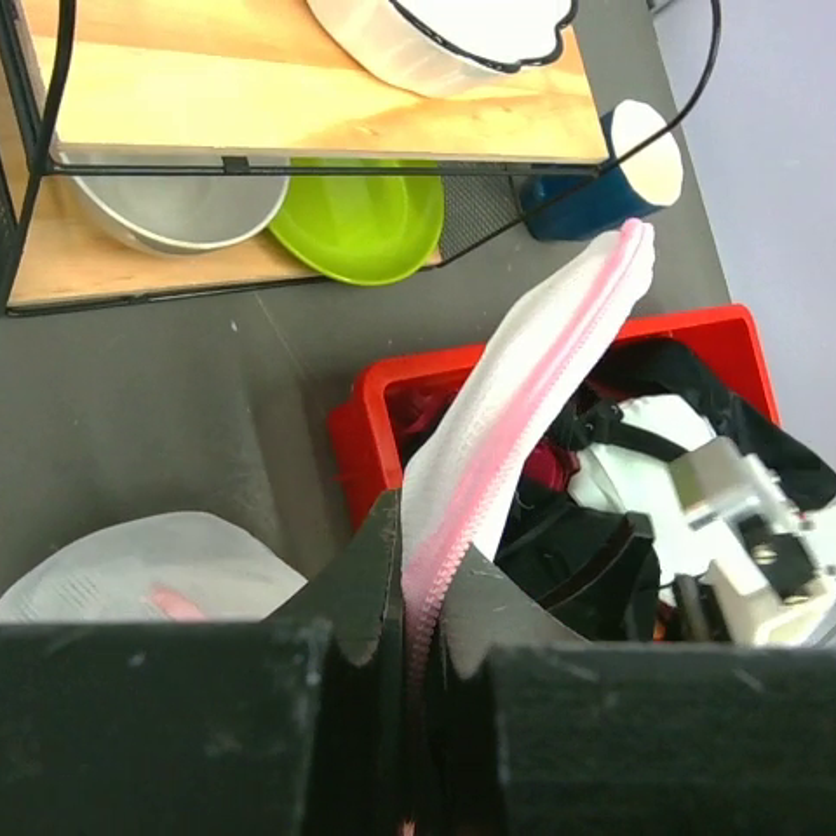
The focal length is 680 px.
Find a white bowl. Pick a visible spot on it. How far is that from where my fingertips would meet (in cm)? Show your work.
Where the fingertips would meet: at (415, 506), depth ≈ 14.9 cm
White bowl: at (431, 47), depth ≈ 26.0 cm
Ahead = object depth − fingertip depth = 26.0 − 14.9 = 11.1 cm
Right of the fingertips ≈ 0.7 cm
Down from the fingertips ≈ -16.2 cm
Straight-line distance = √(ahead² + right² + down²) = √(11.1² + 0.7² + (-16.2)²) = 19.7 cm
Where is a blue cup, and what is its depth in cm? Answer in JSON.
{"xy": [643, 183], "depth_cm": 49.7}
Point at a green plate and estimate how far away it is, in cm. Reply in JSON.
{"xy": [364, 230], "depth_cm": 45.9}
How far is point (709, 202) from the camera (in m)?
0.79
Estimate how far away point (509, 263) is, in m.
0.56
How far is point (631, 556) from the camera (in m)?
0.29
